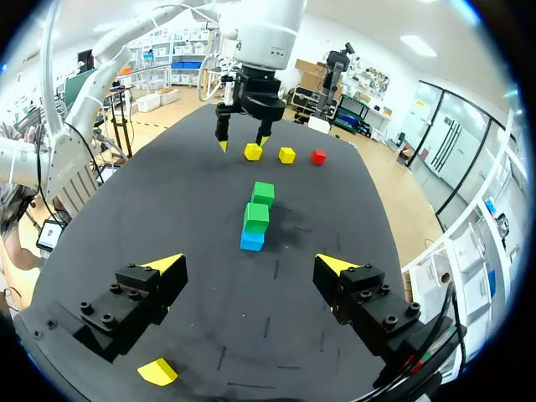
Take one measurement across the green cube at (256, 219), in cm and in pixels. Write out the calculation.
True size ≈ 3.9 cm
Opposite edges: (255, 232), (258, 203)
Size in the image = √((258 - 255)² + (232 - 203)²) = 29 px
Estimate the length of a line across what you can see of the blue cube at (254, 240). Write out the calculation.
True size ≈ 3.2 cm
Opposite edges: (240, 239), (263, 242)
Size in the image = √((263 - 240)² + (242 - 239)²) = 23 px
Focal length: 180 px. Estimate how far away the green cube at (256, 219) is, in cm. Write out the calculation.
Depth = focal length · true size / size in the image = 180 · 3.9 / 29 = 24.2 cm
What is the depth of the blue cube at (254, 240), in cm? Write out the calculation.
Depth = focal length · true size / size in the image = 180 · 3.2 / 23 = 25.0 cm
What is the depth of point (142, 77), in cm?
300.2
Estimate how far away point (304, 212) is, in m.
0.34
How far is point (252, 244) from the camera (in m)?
0.25
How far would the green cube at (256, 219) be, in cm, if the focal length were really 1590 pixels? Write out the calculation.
Depth = focal length · true size / size in the image = 1590 · 3.9 / 29 = 213.8 cm
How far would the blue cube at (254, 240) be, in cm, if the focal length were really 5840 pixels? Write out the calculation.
Depth = focal length · true size / size in the image = 5840 · 3.2 / 23 = 812.5 cm
